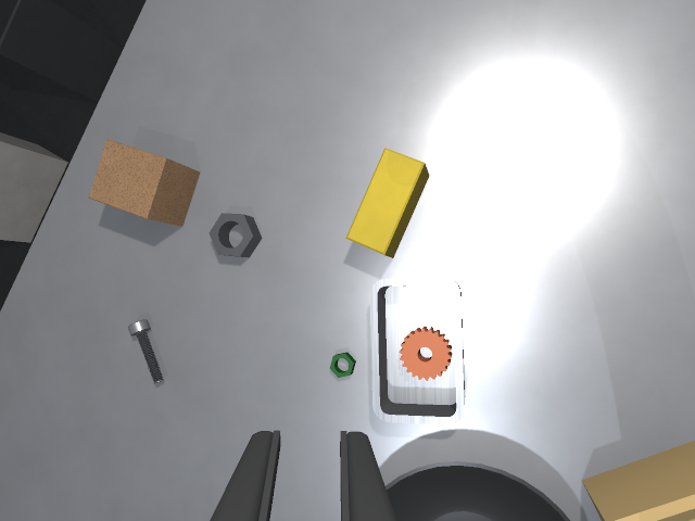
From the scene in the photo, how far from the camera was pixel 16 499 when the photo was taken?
51.2 cm

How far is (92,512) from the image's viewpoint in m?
0.490

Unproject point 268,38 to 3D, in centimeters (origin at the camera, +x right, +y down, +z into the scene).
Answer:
(-7.5, -21.3, 46.8)

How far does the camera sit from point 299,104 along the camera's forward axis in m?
0.457

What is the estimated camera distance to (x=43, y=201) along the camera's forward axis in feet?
5.106

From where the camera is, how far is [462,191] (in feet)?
1.369

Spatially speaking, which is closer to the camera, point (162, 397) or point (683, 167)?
point (683, 167)

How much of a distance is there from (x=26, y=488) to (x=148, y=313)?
233mm

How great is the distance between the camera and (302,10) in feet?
1.513

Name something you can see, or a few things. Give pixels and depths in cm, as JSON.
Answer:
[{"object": "bolt", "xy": [146, 346], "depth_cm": 46.9}, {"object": "gear", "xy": [424, 363], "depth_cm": 39.3}, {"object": "tray", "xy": [388, 335], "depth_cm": 42.3}, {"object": "nut", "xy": [338, 369], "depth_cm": 43.1}, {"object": "box", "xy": [143, 183], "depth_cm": 42.8}, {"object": "block", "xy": [389, 203], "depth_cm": 38.2}]

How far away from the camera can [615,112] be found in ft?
1.284

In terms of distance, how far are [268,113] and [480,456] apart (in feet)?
1.177

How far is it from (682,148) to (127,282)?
0.507m

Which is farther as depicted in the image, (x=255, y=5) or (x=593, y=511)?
(x=255, y=5)

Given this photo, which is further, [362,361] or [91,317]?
[91,317]

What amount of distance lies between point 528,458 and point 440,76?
1.078 ft

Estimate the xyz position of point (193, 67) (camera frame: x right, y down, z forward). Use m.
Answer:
(-0.153, -0.192, 0.486)

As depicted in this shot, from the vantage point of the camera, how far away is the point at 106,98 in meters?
0.510
